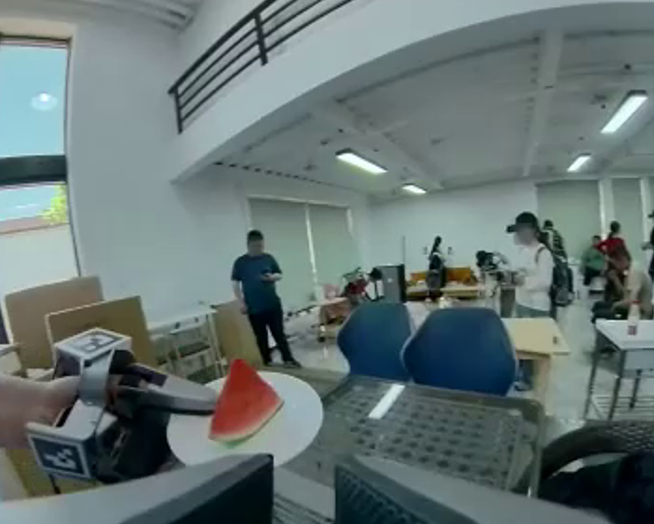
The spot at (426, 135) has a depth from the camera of 381.4 centimetres.
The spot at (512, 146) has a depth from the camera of 406.6 centimetres.
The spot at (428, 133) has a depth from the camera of 373.8 centimetres.
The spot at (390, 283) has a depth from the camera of 577.5 centimetres.
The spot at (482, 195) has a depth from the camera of 598.0 centimetres.
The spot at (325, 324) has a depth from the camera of 501.1 centimetres.
